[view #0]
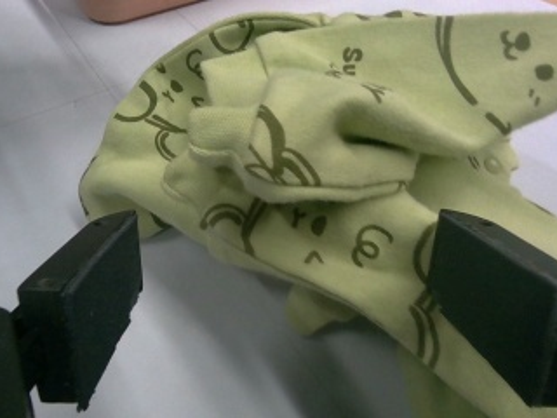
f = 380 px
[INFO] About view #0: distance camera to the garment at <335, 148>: 10 cm.
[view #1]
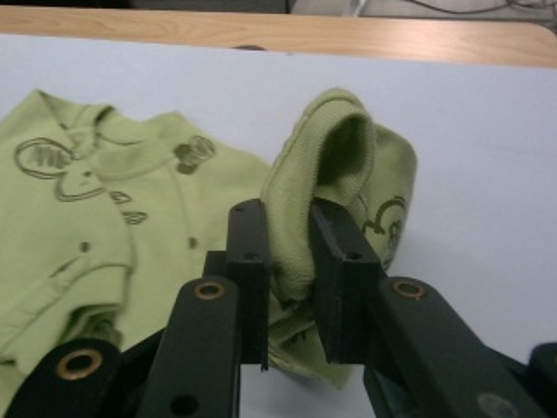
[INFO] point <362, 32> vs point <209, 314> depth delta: 29 cm.
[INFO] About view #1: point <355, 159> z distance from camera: 12 cm.
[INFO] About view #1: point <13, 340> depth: 16 cm.
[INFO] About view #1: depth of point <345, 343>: 8 cm.
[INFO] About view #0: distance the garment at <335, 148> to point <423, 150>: 3 cm.
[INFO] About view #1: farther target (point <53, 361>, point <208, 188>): Point <208, 188>.
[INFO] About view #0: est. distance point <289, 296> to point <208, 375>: 5 cm.
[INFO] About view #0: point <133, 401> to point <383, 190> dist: 13 cm.
